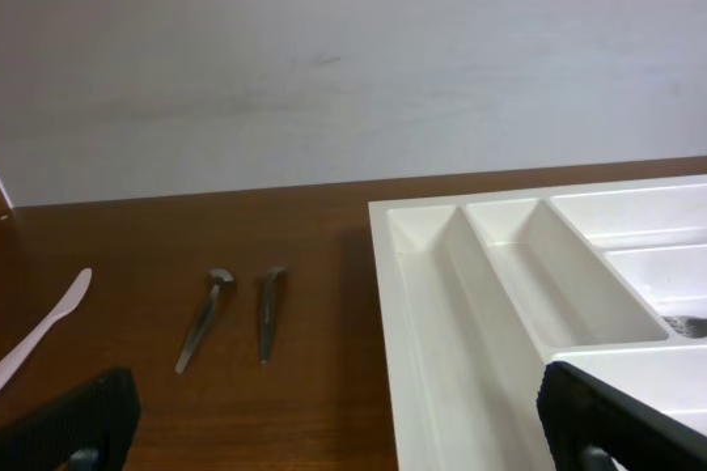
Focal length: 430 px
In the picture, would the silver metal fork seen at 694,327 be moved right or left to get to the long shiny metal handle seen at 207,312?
Left.

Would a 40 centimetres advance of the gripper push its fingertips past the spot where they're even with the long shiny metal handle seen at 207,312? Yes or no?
Yes.

